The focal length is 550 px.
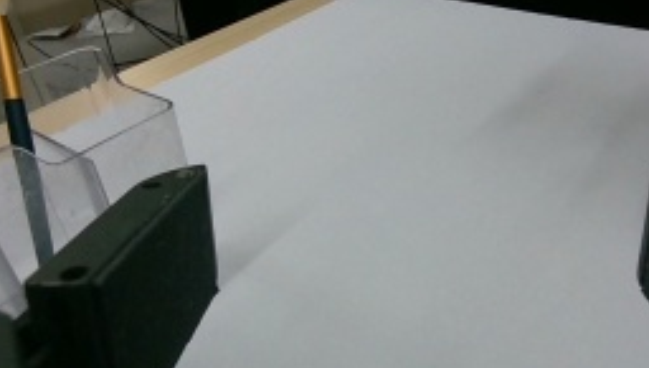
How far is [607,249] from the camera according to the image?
0.895ft

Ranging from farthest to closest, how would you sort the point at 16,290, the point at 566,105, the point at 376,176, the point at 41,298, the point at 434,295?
the point at 566,105
the point at 376,176
the point at 434,295
the point at 16,290
the point at 41,298

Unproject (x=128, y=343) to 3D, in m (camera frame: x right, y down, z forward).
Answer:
(-0.024, 0.020, 0.073)

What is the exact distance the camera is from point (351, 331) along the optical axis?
247mm

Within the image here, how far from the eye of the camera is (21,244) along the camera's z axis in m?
0.21

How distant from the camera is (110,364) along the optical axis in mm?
70

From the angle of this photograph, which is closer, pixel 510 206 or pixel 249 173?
pixel 510 206

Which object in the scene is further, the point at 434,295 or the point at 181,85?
the point at 181,85

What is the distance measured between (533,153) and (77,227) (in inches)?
10.48

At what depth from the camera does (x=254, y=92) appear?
1.473 ft

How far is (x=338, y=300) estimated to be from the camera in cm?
26.3

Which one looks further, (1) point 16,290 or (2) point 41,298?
(1) point 16,290

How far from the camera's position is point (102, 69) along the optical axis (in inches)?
10.65

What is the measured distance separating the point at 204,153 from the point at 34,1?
1505 millimetres

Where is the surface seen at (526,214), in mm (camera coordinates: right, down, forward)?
(114, 17, 301)

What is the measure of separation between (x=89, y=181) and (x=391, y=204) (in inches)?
6.33

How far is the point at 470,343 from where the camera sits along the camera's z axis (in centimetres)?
23.5

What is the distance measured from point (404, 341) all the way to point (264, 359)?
0.06 metres

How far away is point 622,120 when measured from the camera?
14.69 inches

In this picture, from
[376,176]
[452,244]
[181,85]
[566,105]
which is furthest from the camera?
[181,85]

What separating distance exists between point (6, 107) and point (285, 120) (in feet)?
0.65

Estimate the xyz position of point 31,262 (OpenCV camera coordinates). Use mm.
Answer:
(-108, 29, 220)

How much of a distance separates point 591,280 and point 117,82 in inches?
9.67
